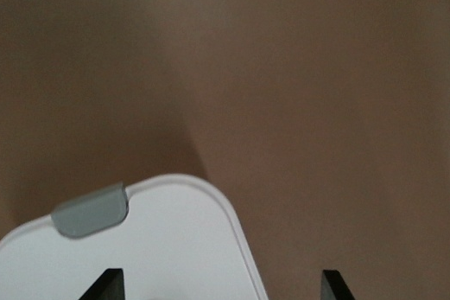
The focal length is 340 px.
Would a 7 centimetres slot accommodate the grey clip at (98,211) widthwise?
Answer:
yes
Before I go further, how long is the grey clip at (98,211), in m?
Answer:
about 0.065 metres
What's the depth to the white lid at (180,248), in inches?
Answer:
about 11.6 inches
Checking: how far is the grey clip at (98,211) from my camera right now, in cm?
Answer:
about 28.5 centimetres
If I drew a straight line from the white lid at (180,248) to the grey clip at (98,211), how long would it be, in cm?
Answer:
about 7.8 centimetres
